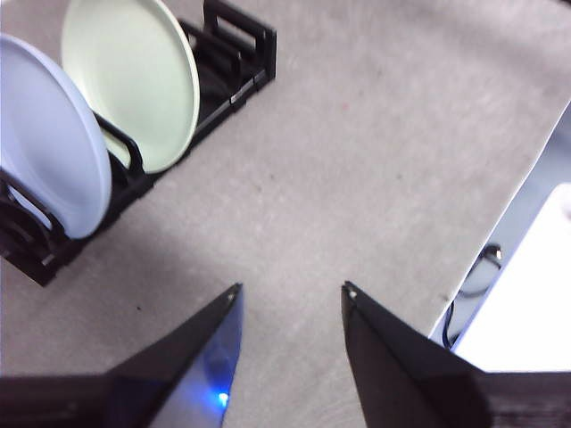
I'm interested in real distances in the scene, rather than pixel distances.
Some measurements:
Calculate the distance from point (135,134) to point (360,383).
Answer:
44.6 centimeters
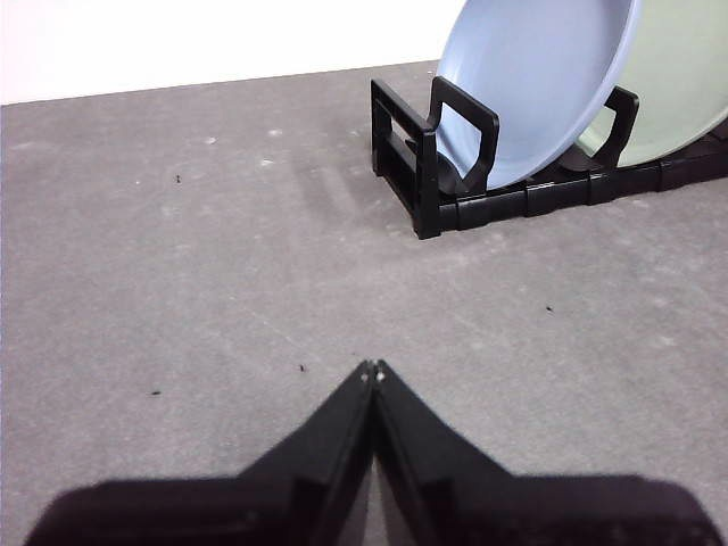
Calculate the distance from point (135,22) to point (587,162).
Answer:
54.2 centimeters
